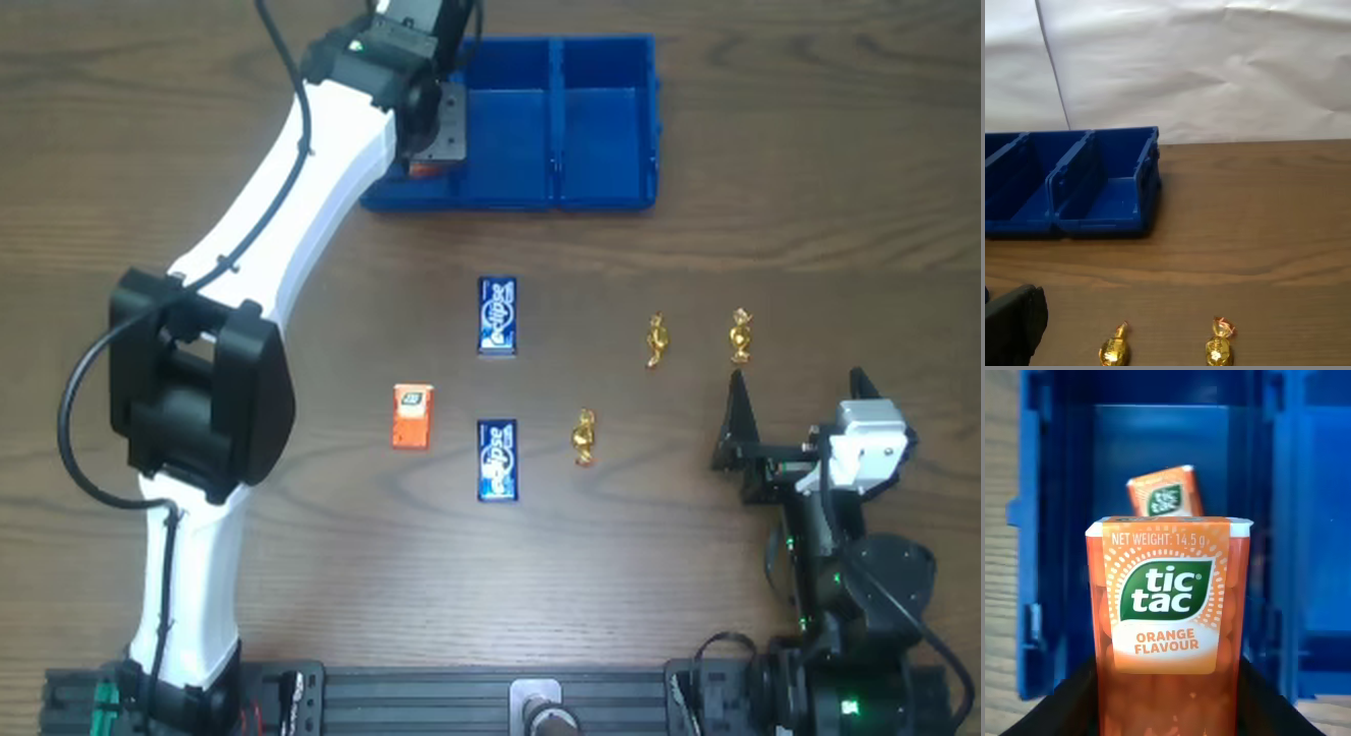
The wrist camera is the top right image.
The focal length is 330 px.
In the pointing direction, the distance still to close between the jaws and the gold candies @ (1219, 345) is 0.09 m.
